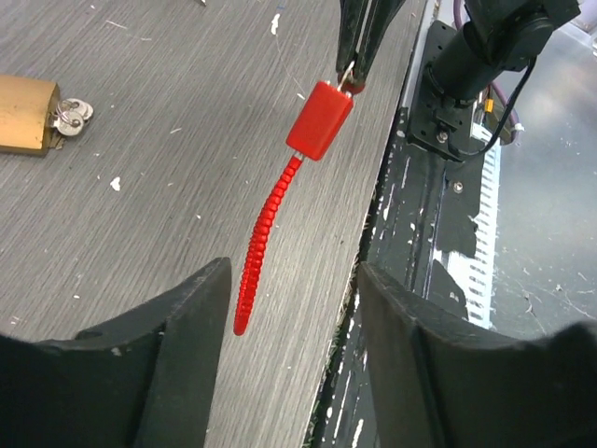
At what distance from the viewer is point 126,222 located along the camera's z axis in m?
0.256

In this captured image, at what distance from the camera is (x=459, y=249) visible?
1.113ft

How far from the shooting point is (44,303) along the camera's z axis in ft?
0.733

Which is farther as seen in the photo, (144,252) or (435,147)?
(435,147)

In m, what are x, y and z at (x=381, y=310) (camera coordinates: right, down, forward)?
(0.026, 0.026, 0.114)

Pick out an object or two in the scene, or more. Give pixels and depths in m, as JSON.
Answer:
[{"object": "key", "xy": [71, 113], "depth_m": 0.262}]

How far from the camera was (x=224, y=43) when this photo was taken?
13.51 inches

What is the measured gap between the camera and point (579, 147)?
462 millimetres

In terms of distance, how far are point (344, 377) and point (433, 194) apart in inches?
7.62

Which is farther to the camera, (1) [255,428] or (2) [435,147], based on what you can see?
(2) [435,147]

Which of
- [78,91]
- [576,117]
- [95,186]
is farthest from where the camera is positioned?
[576,117]

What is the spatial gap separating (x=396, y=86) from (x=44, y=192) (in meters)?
0.345

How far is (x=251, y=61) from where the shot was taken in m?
0.346

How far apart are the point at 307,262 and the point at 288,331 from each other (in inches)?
2.18

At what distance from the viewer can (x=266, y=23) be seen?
0.370 metres

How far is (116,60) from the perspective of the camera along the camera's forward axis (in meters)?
0.300

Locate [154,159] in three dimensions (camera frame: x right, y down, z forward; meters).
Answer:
(-0.111, -0.051, 0.280)

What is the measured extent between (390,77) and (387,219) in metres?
0.175
